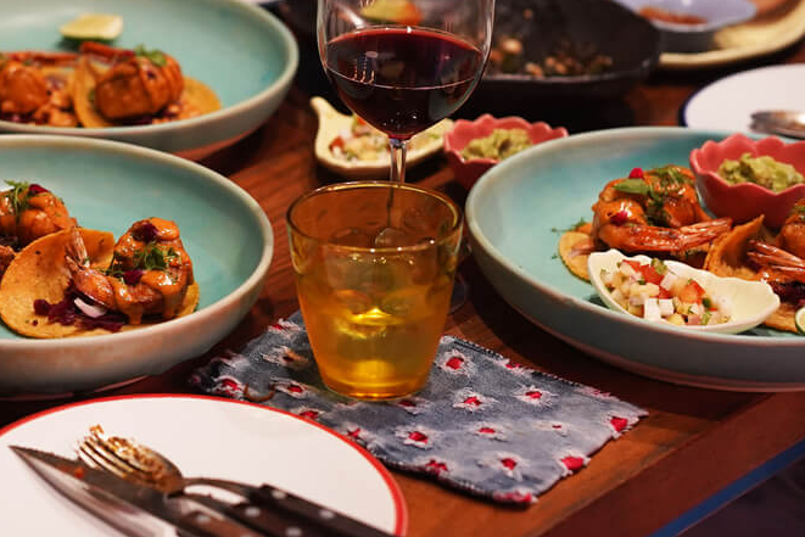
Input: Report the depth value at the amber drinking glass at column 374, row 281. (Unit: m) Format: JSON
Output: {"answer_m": 0.906}
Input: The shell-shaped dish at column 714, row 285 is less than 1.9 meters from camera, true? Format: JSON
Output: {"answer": true}
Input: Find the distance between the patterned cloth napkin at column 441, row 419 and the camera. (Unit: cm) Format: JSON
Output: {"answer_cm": 91.5}
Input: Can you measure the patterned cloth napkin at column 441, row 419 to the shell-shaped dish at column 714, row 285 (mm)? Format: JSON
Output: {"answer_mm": 163}
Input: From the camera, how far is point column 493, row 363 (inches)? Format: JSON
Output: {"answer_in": 37.6}
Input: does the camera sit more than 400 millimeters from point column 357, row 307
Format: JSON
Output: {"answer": true}
